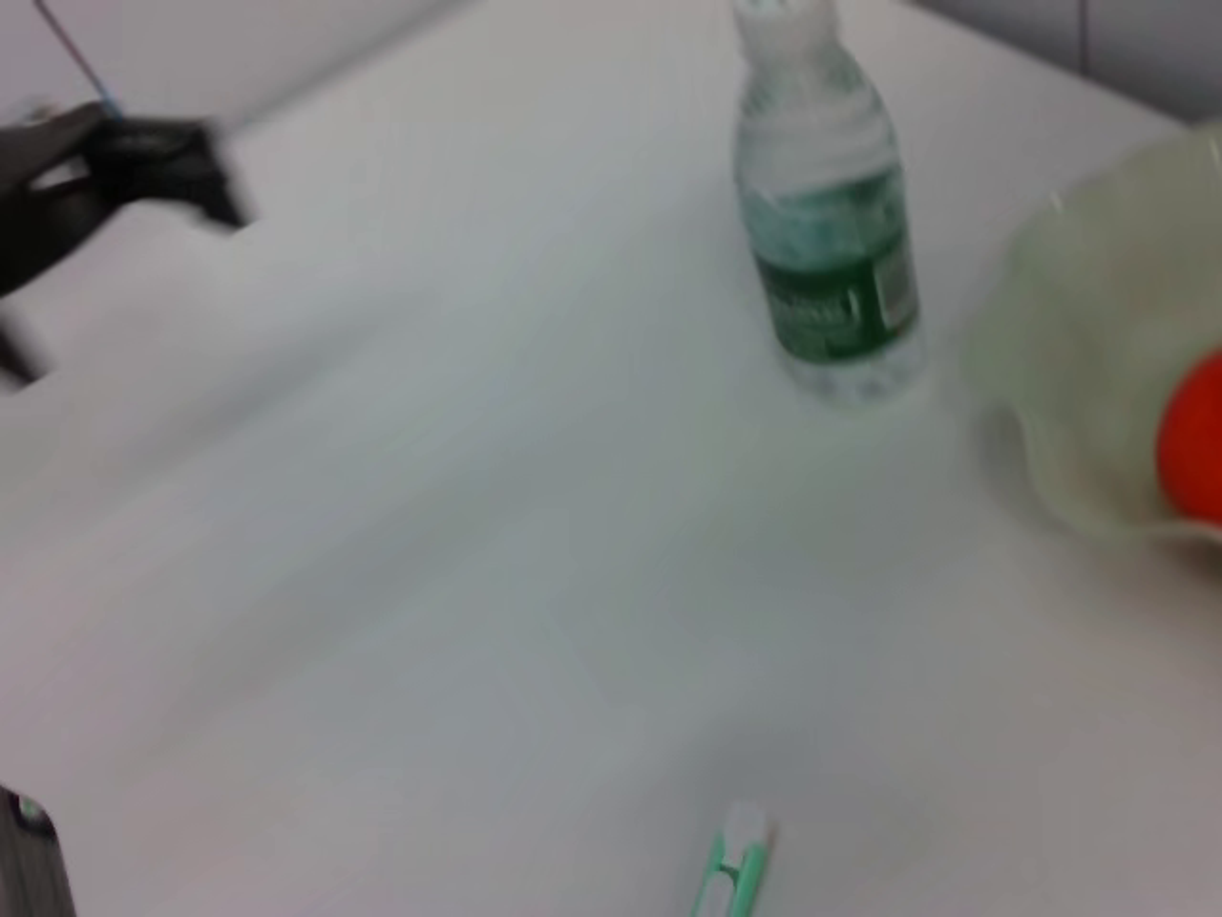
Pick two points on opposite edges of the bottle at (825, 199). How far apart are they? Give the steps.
True size ≈ 5.7 cm
Edge pixels: (739, 210), (904, 190)
Size in pixels = √((904 - 739)² + (210 - 190)²) = 166 px
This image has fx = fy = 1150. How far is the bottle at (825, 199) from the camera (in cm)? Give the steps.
Depth = focal length × true size / size in pixels = 1150 × 5.7 / 166 = 39.5 cm
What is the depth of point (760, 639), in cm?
41.5
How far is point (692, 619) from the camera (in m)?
0.428
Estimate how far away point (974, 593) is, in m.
0.401
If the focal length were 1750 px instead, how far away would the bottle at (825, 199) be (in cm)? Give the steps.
Depth = focal length × true size / size in pixels = 1750 × 5.7 / 166 = 60.1 cm
